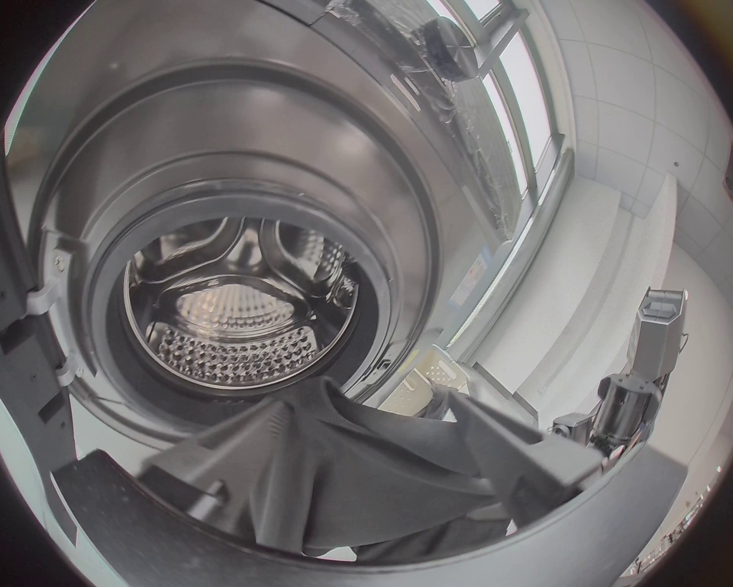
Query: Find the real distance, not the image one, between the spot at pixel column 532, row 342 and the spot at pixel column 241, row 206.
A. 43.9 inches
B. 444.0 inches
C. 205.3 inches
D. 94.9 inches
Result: D
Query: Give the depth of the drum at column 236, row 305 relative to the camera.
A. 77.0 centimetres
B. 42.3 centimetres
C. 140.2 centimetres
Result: B
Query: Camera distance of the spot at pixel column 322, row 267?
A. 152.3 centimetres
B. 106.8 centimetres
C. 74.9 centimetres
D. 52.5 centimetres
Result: D
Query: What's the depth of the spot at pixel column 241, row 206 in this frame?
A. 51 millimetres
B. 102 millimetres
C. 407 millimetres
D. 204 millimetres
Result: B
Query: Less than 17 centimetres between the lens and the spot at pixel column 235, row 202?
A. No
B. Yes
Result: B
